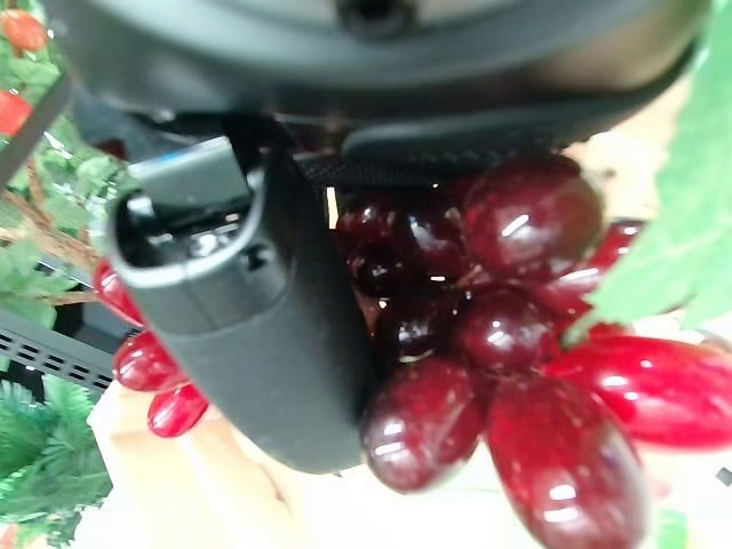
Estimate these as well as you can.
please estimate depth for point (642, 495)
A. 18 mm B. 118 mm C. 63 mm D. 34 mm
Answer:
C
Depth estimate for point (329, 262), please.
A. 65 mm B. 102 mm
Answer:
A
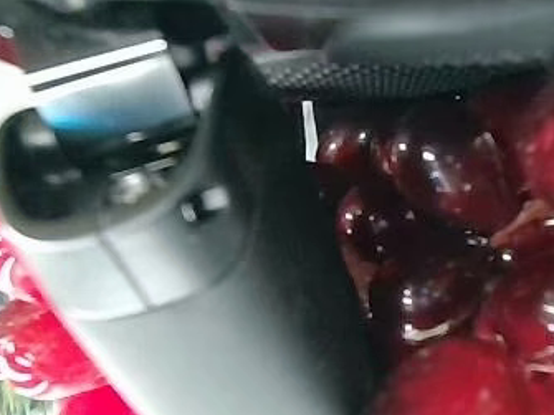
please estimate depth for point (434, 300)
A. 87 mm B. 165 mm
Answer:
A
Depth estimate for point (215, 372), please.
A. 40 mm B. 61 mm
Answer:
B
